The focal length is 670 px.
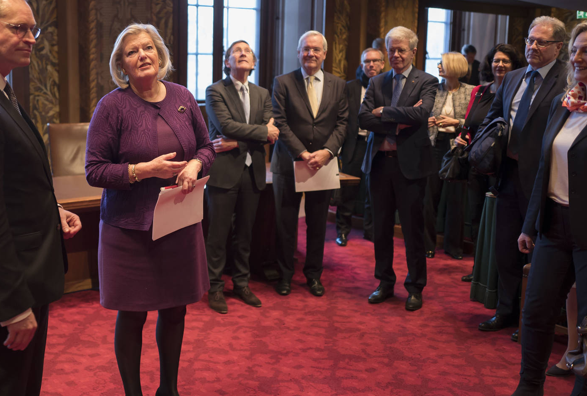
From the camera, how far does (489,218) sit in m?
3.97

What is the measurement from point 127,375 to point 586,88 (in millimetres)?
2063

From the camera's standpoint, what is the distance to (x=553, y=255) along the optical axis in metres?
2.66

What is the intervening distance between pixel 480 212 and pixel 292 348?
1966mm

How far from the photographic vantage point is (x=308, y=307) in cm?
412

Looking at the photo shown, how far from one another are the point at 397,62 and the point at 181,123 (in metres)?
1.98

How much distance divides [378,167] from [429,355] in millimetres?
1204

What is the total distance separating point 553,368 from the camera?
10.8 feet

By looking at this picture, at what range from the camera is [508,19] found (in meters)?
8.17

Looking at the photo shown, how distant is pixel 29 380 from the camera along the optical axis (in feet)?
6.14

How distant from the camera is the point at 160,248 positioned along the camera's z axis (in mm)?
2447

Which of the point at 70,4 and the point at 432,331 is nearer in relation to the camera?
the point at 432,331

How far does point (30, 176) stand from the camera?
5.47ft

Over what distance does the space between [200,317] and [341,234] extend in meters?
2.09

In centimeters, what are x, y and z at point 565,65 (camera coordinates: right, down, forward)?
(131, -64, 326)

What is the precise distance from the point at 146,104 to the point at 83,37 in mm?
3315

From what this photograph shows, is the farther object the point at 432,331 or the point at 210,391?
the point at 432,331

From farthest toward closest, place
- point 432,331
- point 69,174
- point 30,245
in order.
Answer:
point 69,174 → point 432,331 → point 30,245

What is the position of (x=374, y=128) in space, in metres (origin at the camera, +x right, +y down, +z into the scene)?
(0.49, -0.42, 4.06)

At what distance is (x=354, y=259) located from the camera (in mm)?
5232

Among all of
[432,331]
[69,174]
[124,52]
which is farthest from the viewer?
[69,174]

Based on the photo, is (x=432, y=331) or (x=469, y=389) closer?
(x=469, y=389)

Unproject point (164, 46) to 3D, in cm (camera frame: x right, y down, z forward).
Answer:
(-49, -58, 249)
